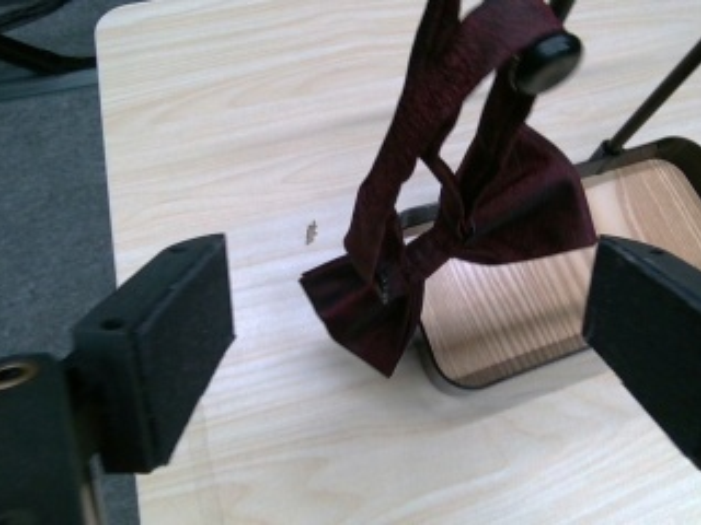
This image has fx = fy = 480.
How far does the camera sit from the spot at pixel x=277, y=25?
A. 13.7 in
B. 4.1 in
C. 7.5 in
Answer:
A.
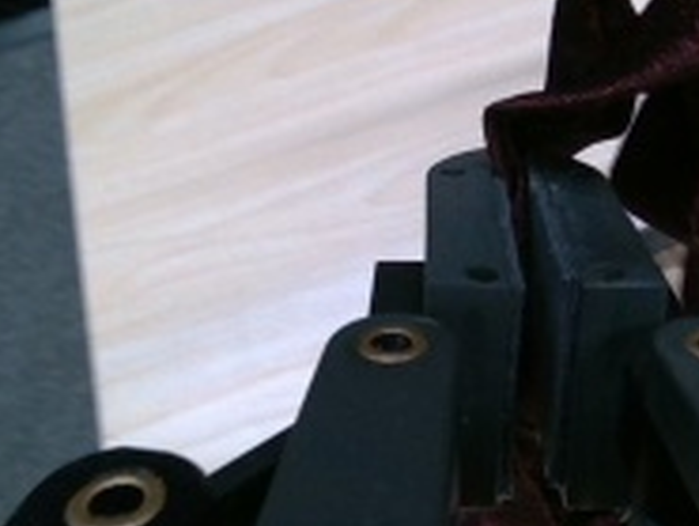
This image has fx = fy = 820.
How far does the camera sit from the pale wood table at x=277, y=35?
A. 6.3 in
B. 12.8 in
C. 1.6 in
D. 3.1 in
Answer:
B.
